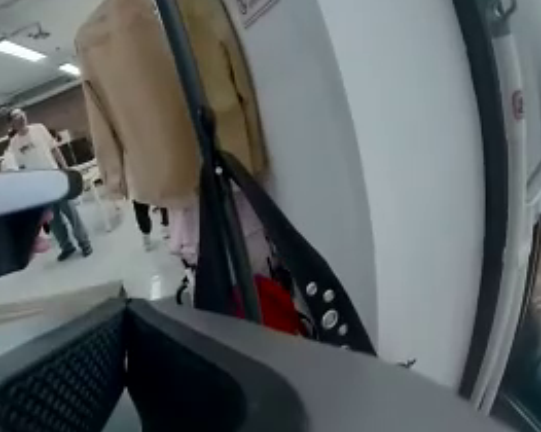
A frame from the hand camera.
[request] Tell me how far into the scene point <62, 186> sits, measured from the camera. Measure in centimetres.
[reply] That's 18.6 cm.
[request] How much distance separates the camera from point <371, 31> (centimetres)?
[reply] Roughly 41.0 cm.
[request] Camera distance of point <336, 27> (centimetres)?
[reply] Depth: 39.1 cm.
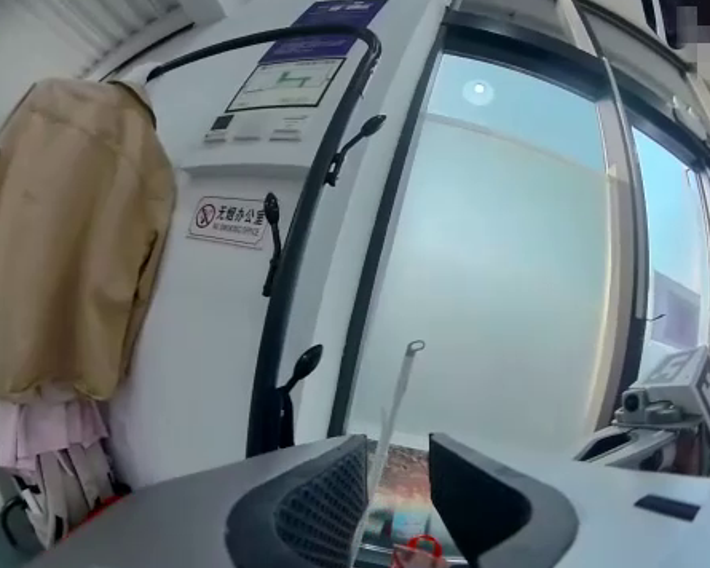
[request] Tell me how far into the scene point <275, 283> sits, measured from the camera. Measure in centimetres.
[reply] That's 24.6 cm.
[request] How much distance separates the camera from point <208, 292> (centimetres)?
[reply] Roughly 55.2 cm.
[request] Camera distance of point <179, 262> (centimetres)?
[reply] Depth: 59.3 cm.
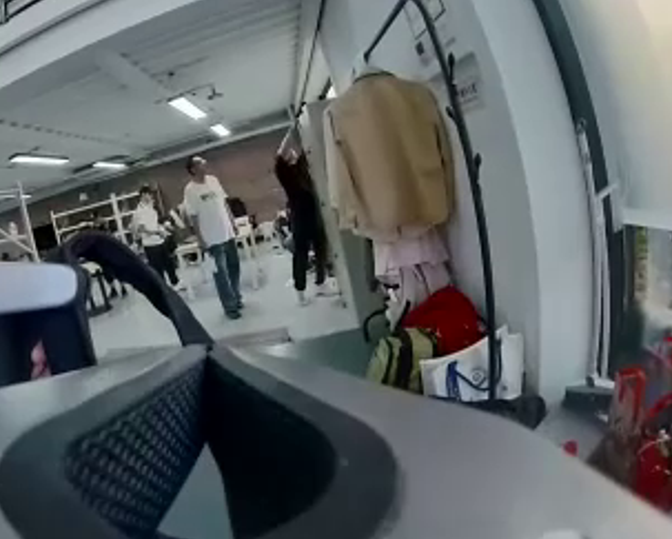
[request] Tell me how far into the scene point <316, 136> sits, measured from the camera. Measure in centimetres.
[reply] That's 248.2 cm.
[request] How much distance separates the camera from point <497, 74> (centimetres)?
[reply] Roughly 95.8 cm.
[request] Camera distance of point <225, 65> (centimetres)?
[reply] Depth: 332.2 cm.
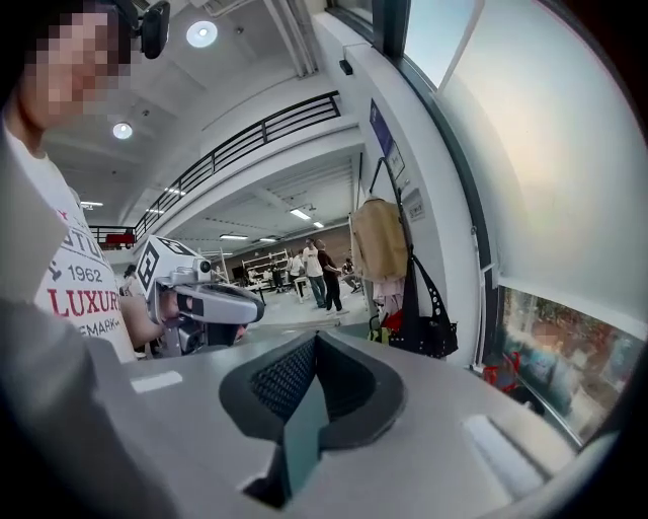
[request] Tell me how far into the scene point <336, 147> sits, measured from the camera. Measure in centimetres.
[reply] That's 181.5 cm.
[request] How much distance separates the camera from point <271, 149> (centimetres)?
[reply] Roughly 190.4 cm.
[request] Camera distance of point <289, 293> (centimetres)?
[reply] Depth: 560.1 cm.
